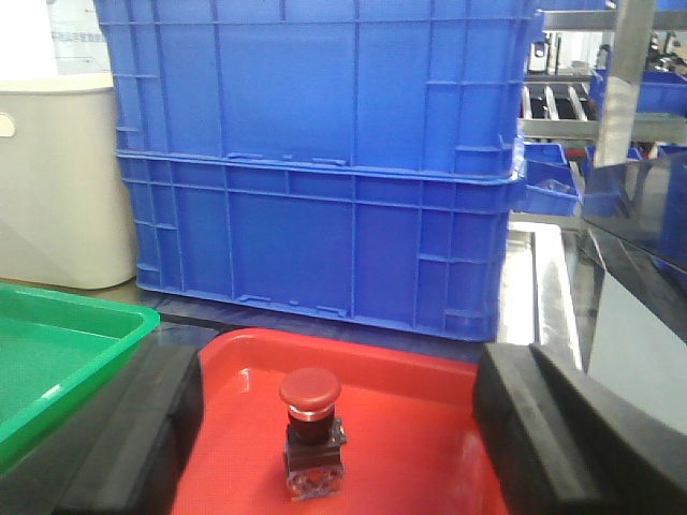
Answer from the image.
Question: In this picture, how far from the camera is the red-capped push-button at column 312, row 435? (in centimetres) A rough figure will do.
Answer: approx. 32 cm

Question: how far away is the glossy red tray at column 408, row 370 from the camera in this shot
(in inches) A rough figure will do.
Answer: approx. 17 in

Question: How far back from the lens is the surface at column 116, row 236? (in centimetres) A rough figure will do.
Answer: approx. 62 cm

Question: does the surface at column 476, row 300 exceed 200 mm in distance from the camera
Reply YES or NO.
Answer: YES

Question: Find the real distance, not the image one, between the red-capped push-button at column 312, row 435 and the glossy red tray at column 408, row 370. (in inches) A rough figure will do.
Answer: approx. 5 in

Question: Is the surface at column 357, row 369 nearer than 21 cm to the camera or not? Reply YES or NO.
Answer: NO

